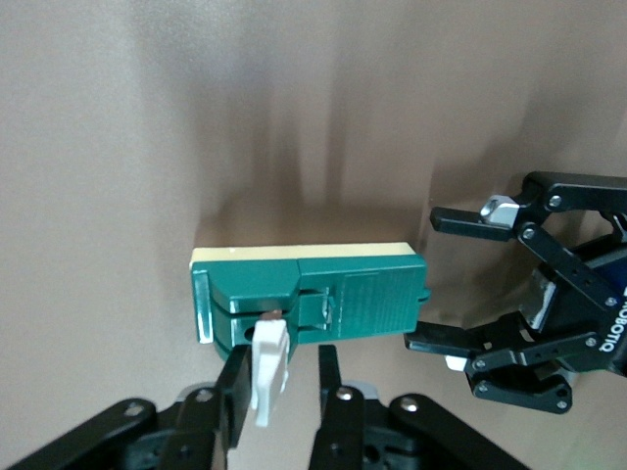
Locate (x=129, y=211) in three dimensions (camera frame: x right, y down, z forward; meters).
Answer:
(-0.091, -0.013, 0.185)

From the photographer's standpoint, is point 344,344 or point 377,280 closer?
point 377,280

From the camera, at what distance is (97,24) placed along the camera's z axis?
152 mm

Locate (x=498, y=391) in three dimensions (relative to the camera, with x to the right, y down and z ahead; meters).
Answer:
(0.108, 0.092, 0.224)

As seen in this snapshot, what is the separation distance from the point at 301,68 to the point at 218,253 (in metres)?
0.098

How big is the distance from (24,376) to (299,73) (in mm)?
224

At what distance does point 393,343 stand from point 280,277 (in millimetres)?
111

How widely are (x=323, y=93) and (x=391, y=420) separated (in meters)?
0.140

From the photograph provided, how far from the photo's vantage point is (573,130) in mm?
209

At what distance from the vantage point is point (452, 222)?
0.191 metres

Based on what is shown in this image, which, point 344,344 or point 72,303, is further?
point 344,344

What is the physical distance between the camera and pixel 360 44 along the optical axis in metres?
0.172

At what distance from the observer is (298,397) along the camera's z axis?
25.6cm

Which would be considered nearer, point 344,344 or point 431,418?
point 431,418

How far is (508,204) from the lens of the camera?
18.7 centimetres

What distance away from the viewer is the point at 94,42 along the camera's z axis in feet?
0.506

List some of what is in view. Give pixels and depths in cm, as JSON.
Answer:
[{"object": "load switch", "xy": [269, 364], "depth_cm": 15.2}]

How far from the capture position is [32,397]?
0.720ft
